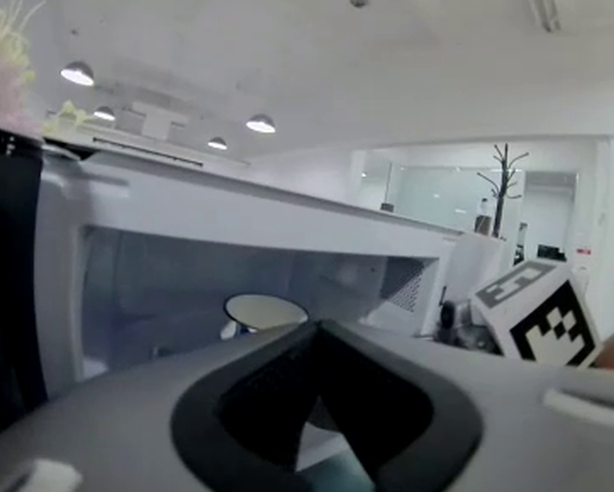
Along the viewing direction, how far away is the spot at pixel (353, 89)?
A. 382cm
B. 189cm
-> A
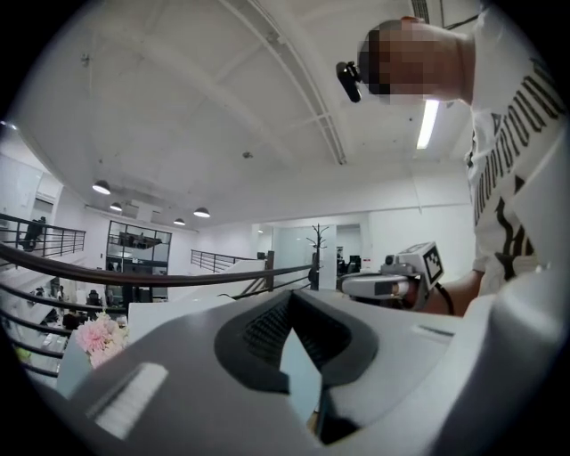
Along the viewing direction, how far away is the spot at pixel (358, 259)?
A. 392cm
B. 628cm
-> B
